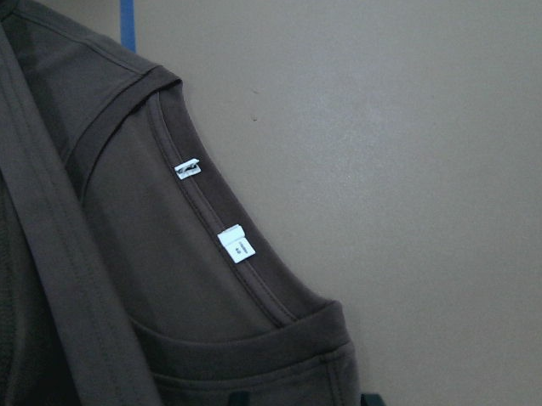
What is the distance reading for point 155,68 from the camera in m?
0.273

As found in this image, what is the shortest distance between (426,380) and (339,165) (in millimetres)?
123

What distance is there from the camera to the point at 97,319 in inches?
6.75

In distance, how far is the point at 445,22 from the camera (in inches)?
11.07

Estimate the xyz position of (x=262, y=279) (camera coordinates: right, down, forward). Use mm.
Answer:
(-5, 41, 208)

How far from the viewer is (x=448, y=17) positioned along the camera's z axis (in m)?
0.283

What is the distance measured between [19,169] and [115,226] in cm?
5.6

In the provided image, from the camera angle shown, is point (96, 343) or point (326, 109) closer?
point (96, 343)

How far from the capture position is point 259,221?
0.225 m

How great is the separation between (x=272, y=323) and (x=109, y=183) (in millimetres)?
130

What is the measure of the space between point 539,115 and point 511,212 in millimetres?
73

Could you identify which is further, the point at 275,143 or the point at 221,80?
the point at 221,80

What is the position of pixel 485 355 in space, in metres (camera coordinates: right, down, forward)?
(0.103, 0.074, 0.189)

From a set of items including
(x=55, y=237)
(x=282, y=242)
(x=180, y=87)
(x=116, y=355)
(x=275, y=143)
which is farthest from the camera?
(x=180, y=87)

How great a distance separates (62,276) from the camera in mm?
180

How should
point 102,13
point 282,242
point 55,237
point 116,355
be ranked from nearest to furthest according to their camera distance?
point 116,355 < point 55,237 < point 282,242 < point 102,13

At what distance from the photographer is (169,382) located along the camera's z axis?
0.189 metres

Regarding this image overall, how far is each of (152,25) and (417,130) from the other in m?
0.206

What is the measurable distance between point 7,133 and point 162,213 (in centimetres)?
9.2

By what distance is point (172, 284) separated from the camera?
211mm

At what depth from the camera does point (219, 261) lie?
214 mm

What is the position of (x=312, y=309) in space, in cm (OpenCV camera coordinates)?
(2.1, 5.4, 19.9)

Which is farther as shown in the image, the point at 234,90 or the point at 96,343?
the point at 234,90
